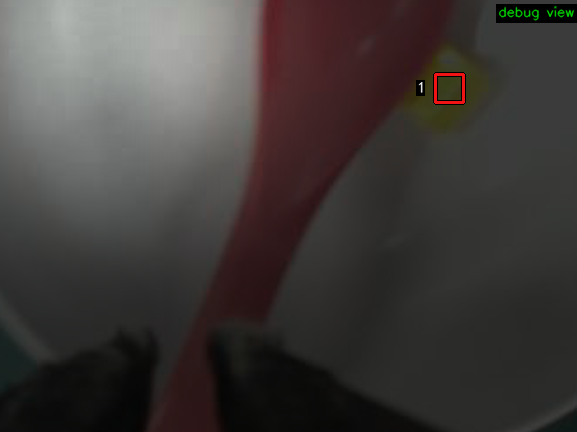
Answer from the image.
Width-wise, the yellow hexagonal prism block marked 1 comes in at 14 millimetres.
